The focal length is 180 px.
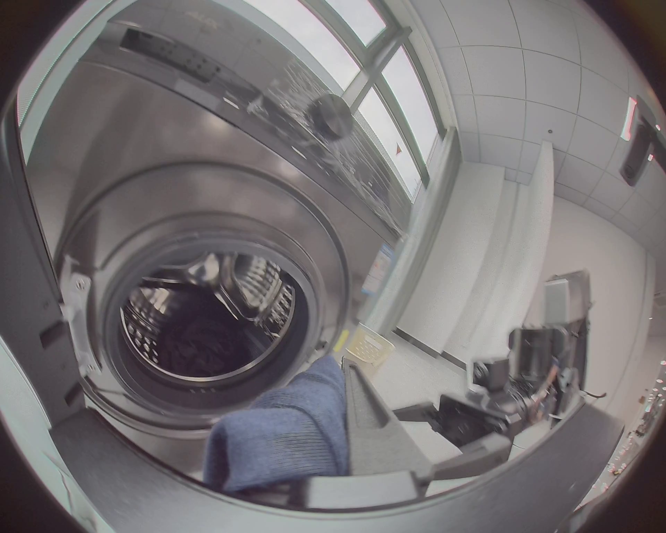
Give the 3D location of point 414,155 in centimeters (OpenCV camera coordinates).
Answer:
(90.3, -122.3, 170.9)

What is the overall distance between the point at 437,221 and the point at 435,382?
1885 mm

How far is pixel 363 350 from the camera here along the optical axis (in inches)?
37.68

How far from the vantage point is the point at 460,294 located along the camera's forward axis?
2.005m

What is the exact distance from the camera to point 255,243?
0.192 metres

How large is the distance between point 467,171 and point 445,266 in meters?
1.542

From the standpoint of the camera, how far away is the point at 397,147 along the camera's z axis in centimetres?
150.1

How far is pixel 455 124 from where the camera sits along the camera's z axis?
1669 mm

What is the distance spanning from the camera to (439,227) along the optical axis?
2266mm

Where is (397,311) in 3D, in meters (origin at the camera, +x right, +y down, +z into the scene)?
(0.772, 0.553, 2.064)

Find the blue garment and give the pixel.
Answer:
[285,437]

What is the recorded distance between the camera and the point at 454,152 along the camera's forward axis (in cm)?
192.1

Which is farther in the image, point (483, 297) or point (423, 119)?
point (483, 297)

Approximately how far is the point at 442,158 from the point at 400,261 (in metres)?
1.435

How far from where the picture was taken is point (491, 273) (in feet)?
6.325

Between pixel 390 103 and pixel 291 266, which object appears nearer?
pixel 291 266

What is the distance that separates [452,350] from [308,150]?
2833 mm

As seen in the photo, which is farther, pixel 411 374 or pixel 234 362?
pixel 411 374
